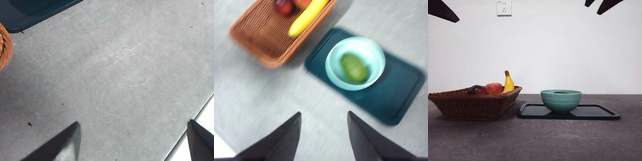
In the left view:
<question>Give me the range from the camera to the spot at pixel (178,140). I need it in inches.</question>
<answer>14.3</answer>
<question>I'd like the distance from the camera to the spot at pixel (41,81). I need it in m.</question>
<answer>0.332</answer>
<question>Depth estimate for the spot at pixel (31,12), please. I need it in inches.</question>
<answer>14.1</answer>
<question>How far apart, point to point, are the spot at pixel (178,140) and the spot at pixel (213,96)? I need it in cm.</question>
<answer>10.8</answer>
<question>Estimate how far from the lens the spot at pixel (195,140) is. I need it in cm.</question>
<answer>10.4</answer>
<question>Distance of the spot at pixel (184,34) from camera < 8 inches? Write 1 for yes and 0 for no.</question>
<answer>0</answer>
